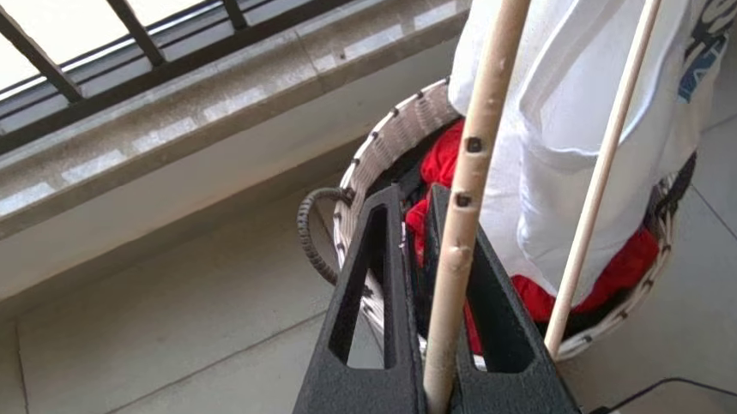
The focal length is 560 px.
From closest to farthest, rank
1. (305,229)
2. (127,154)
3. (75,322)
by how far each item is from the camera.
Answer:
(305,229), (127,154), (75,322)

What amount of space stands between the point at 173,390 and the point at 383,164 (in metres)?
0.542

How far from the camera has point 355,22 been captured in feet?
2.729

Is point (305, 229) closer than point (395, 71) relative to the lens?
Yes

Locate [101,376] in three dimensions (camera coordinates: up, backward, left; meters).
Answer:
(-0.293, -0.949, 0.459)

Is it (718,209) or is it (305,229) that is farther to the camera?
(718,209)

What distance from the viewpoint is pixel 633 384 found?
0.837 metres

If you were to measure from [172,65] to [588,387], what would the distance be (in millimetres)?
779

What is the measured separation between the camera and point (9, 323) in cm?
101.5

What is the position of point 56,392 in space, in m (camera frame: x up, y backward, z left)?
(-0.320, -0.948, 0.538)

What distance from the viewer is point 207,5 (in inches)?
32.11

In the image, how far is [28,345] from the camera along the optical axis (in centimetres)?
99.4

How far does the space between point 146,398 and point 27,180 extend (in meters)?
0.396

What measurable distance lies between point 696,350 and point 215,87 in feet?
2.701

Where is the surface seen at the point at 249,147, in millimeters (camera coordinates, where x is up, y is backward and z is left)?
(92, -884, 186)

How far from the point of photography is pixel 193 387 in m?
0.921

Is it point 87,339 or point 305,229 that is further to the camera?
point 87,339

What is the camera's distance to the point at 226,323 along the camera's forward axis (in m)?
0.961

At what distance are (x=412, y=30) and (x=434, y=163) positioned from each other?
0.243 meters

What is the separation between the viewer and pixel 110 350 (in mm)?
969

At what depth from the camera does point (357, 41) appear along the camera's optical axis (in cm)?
81.8

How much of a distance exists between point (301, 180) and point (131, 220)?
11.53 inches

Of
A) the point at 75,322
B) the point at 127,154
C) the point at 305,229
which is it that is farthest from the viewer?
the point at 75,322
